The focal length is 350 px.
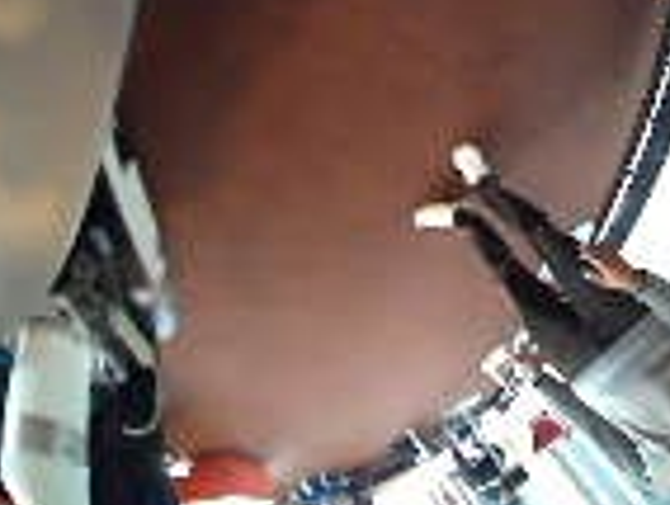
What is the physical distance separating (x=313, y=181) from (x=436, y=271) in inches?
39.38

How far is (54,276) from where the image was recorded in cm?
22.9

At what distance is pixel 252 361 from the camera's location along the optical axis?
1884 millimetres

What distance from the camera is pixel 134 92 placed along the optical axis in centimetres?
81.0

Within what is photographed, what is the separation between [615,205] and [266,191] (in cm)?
265.0

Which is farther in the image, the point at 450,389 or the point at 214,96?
the point at 450,389

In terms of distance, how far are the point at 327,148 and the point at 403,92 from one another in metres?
0.32

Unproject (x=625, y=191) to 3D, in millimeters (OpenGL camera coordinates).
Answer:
(2195, 306, -2186)

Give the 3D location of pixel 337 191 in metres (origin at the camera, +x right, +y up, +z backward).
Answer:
(0.008, 0.219, -1.283)

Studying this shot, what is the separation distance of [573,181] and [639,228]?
109.5 cm

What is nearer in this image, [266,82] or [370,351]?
[266,82]

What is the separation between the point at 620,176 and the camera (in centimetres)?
216.8

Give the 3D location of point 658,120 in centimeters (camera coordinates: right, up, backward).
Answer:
(222.5, 71.5, -173.9)

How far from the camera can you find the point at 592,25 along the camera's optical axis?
114.0 centimetres

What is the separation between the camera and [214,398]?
2043 mm

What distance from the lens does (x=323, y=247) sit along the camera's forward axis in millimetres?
1464

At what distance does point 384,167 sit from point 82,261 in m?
1.01

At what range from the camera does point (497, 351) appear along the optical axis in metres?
3.47

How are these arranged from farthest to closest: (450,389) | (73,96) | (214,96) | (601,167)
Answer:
(450,389) > (601,167) > (214,96) > (73,96)

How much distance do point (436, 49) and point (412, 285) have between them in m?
1.25

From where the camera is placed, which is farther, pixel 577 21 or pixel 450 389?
pixel 450 389

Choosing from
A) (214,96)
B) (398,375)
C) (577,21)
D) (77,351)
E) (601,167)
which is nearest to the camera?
(77,351)

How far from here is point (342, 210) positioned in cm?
135.6
